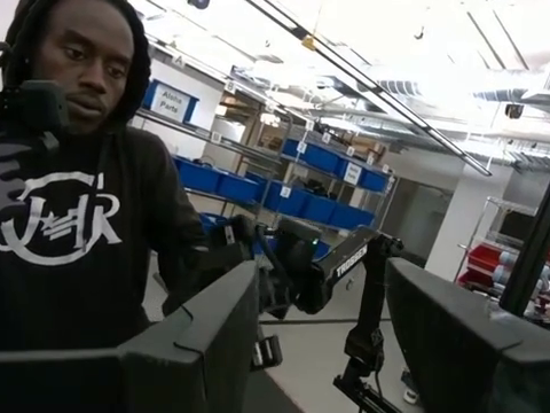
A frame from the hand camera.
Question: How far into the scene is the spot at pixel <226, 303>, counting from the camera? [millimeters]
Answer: 75 mm.

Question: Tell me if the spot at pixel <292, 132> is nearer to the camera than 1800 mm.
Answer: no

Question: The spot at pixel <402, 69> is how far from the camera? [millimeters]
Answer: I'd estimate 4317 mm.

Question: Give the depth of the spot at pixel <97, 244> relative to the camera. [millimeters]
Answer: It's roughly 598 mm from the lens.

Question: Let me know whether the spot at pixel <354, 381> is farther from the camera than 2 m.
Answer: no

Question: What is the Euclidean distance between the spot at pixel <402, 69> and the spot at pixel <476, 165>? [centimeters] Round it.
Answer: Somewhere around 195 cm.

